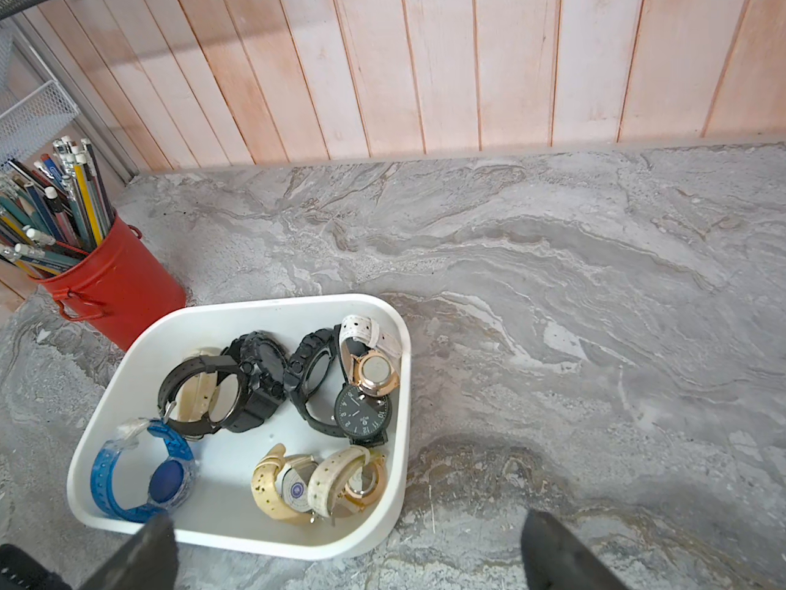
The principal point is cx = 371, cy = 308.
1. If the gripper had to move its fingertip point to the blue watch, what x, y, z displacement in centimeters along the camera axes (x right, y down, z forward) would that be?
(-14.1, 7.7, 22.3)
